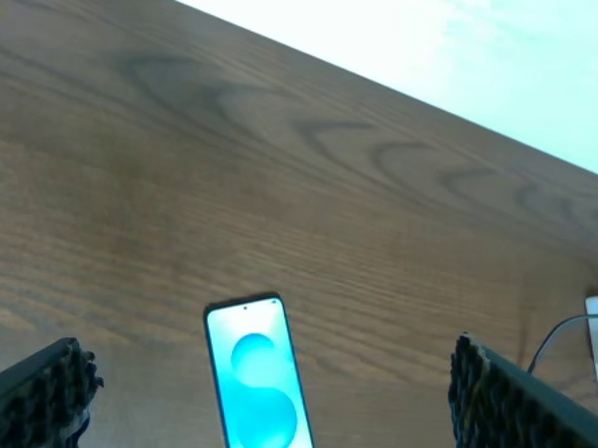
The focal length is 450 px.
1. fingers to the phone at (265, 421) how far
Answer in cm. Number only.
31.2
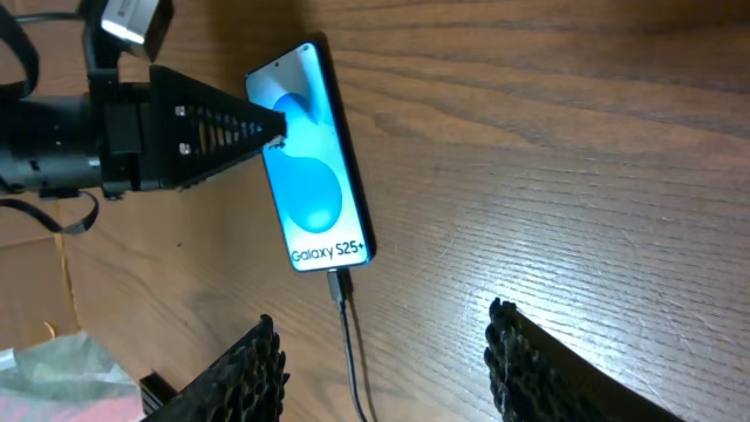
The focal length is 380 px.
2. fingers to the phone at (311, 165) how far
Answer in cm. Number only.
19.1
